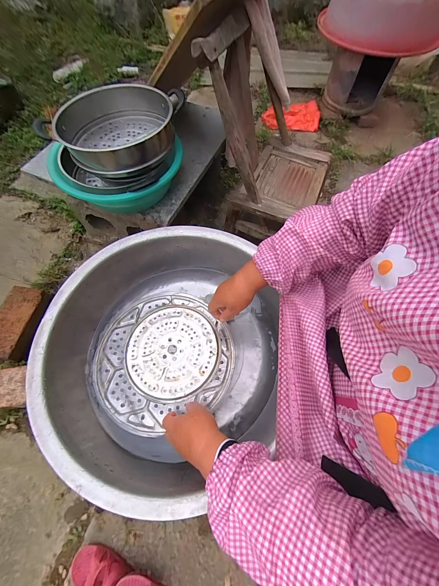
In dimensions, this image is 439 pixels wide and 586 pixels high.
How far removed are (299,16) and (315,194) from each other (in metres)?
2.136

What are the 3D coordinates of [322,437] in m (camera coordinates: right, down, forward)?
(0.158, 0.222, 0.360)

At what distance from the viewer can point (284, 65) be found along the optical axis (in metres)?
1.632

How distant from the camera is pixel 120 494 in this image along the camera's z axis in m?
0.361

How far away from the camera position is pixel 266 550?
23.1cm

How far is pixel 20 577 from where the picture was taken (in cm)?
56.1

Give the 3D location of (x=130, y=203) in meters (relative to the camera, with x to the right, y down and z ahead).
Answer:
(-0.247, -0.249, 0.649)

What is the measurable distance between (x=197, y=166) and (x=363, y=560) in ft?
3.117

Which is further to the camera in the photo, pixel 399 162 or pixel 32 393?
pixel 32 393

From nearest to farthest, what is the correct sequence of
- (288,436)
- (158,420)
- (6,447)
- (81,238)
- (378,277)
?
(378,277) < (288,436) < (158,420) < (6,447) < (81,238)

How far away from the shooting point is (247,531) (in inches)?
9.62

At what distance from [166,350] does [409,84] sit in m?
2.320

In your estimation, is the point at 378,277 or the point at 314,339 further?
the point at 314,339

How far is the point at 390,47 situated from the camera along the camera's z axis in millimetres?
1086

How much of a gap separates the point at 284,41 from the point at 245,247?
7.217 ft

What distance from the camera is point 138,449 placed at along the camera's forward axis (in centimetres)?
47.1

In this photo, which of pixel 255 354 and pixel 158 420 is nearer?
pixel 158 420

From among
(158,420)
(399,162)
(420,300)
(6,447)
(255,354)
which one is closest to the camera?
(420,300)

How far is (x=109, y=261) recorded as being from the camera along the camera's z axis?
1.860 feet

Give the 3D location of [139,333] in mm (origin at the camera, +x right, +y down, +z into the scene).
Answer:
(-200, 102, 585)

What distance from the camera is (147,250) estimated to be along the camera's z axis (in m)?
0.605

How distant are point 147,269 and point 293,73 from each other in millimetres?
1870

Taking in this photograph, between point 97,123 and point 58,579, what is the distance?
1.190 metres
